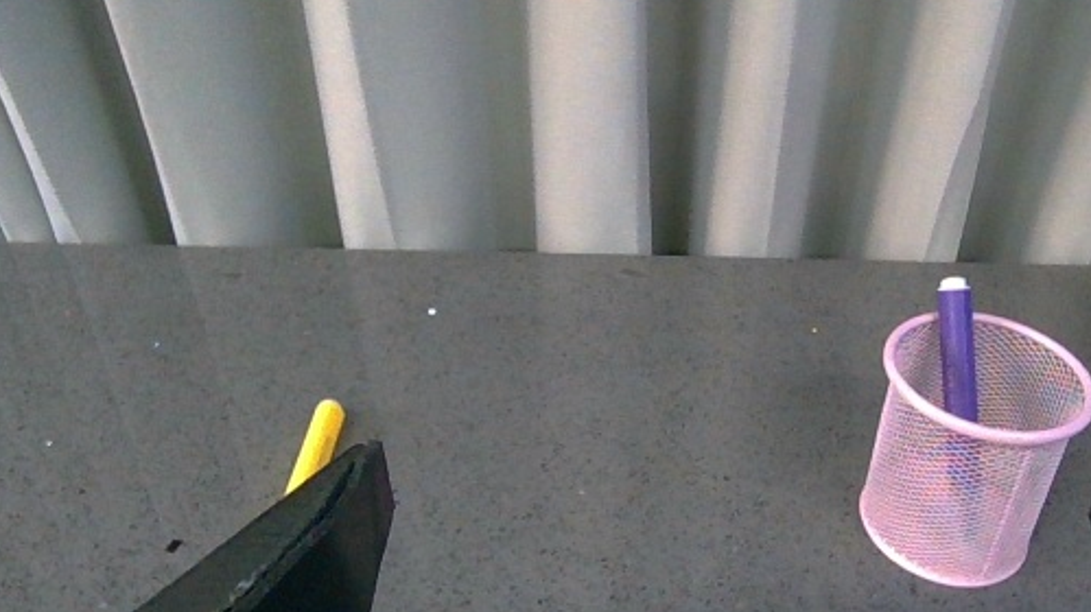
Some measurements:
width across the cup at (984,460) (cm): 7.6
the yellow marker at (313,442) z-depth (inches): 17.8
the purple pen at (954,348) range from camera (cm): 40.2
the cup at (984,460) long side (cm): 12.5
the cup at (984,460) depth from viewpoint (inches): 14.0
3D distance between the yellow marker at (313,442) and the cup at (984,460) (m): 0.327
